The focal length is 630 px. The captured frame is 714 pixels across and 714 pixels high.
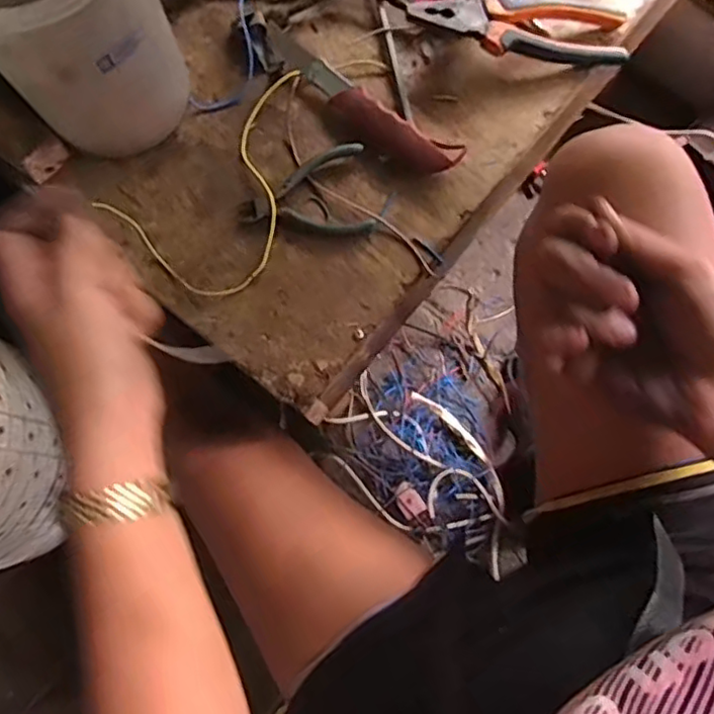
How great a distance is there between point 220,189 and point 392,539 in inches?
13.79

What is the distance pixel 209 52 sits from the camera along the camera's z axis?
564 millimetres

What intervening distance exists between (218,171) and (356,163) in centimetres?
11.8

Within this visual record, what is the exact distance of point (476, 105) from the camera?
550 millimetres

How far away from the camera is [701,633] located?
289 millimetres

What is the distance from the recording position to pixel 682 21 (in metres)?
0.755

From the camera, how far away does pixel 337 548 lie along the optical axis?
571 mm

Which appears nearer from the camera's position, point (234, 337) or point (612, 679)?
point (612, 679)

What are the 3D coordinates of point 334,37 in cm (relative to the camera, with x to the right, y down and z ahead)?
(-2.1, -28.7, 56.8)

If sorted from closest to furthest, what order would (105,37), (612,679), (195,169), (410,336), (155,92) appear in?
(612,679), (105,37), (155,92), (195,169), (410,336)

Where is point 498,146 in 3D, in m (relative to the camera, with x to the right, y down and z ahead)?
(0.120, -0.180, 0.538)

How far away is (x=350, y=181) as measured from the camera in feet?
1.760

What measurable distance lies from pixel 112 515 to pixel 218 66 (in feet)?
1.386

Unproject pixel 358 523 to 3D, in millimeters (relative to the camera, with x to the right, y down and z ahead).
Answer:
(1, 156, 590)

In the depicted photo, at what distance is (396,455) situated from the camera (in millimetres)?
793

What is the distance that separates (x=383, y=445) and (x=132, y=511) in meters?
0.511

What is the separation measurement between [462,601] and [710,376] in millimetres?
315

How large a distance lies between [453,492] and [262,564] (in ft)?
0.961

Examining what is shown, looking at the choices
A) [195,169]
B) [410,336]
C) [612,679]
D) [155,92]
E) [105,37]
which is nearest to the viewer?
[612,679]

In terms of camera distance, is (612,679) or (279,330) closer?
(612,679)

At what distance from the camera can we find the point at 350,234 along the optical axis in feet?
1.715

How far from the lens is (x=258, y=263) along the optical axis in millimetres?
521

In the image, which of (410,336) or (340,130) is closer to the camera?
(340,130)
